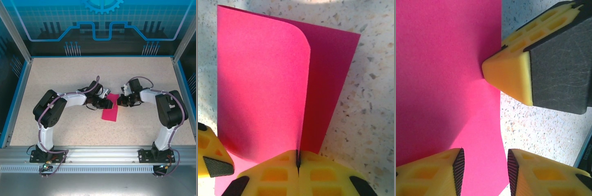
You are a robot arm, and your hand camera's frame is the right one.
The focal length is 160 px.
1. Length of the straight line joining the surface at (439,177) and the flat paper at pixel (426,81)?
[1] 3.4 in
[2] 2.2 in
[2]
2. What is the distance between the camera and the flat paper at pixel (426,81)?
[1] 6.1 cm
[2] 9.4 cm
[2]
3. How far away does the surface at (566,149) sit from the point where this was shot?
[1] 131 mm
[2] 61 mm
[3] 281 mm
[3]
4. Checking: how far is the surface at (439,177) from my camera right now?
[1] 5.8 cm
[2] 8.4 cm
[1]
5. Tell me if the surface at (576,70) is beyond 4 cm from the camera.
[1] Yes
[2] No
[1]
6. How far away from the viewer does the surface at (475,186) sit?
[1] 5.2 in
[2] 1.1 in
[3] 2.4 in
[1]
